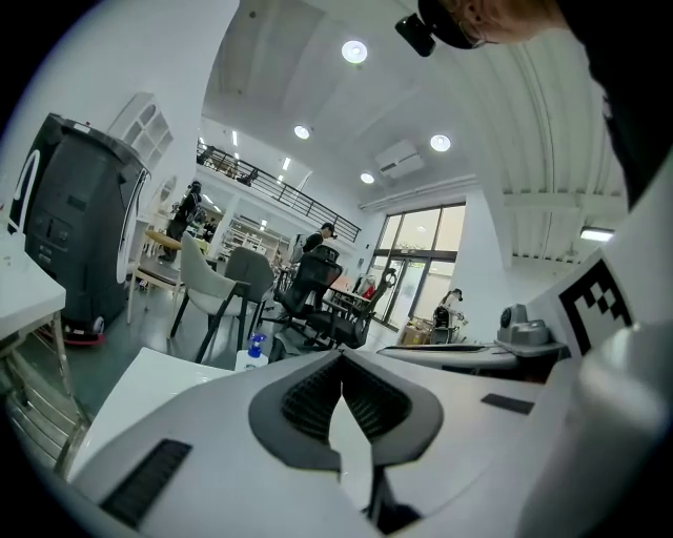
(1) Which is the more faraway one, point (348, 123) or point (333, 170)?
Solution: Point (333, 170)
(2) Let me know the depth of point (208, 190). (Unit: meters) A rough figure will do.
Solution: About 4.4m
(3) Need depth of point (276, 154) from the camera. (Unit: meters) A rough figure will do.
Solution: About 5.3m
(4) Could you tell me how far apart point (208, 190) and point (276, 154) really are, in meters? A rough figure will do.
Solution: About 2.9m
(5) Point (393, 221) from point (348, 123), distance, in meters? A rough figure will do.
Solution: About 3.7m
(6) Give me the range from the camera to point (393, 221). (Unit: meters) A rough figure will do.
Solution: About 5.8m
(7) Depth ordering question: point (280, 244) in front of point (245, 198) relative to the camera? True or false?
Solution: False
